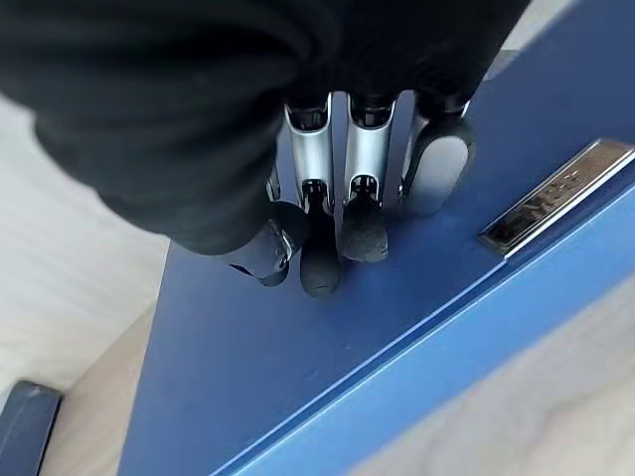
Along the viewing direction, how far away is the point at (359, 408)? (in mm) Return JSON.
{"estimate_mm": 104}
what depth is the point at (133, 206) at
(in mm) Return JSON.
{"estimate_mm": 62}
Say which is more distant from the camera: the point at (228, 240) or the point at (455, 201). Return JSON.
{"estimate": "point at (455, 201)"}
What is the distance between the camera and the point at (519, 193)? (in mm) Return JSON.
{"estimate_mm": 97}
